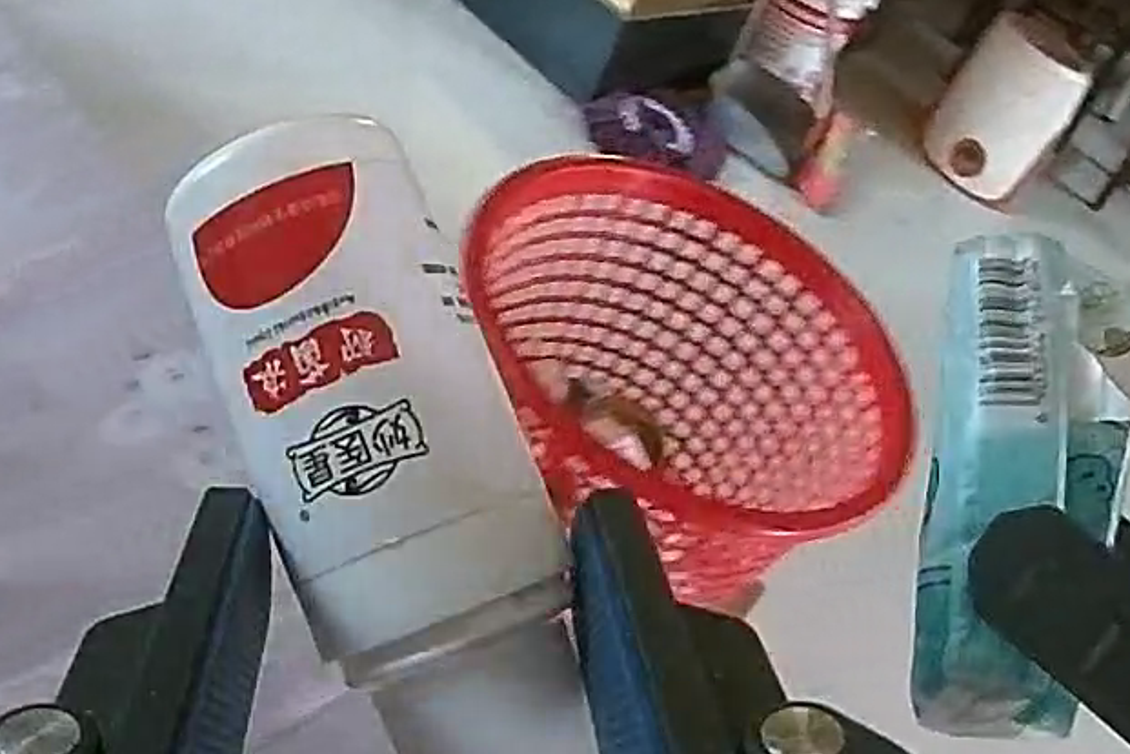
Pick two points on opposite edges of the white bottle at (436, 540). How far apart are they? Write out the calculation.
Real size ≈ 2.7 cm
Edges: (300, 594), (545, 497)
Size in pixels = √((545 − 300)² + (594 − 497)²) = 264 px
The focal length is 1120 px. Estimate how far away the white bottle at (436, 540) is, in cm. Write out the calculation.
Distance = focal length × real size ÷ size in pixels = 1120 × 2.7 ÷ 264 = 11.5 cm
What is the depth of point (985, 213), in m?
2.402
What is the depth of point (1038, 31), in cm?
235.9
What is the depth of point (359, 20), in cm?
216.7
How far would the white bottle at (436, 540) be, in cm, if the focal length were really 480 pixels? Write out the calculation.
Distance = focal length × real size ÷ size in pixels = 480 × 2.7 ÷ 264 = 4.9 cm
